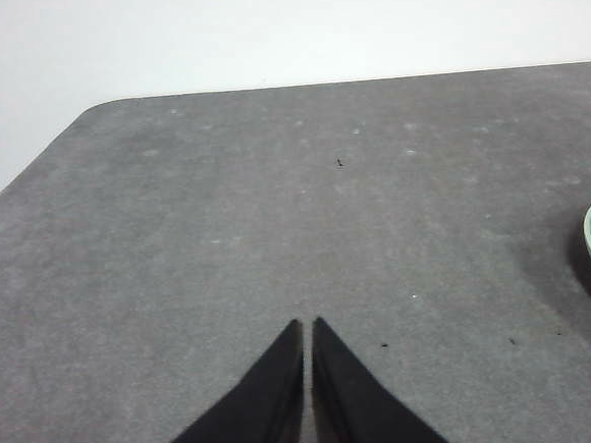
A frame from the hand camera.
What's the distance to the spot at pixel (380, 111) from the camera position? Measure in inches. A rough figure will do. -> About 23 in.
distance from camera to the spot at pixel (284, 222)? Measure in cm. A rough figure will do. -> 38 cm, roughly.
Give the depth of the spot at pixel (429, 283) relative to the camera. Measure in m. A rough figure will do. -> Close to 0.31 m.
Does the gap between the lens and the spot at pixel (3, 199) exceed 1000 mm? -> no
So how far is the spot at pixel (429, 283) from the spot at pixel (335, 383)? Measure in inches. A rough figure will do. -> Estimated: 9 in.
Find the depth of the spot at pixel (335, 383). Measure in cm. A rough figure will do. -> About 9 cm.
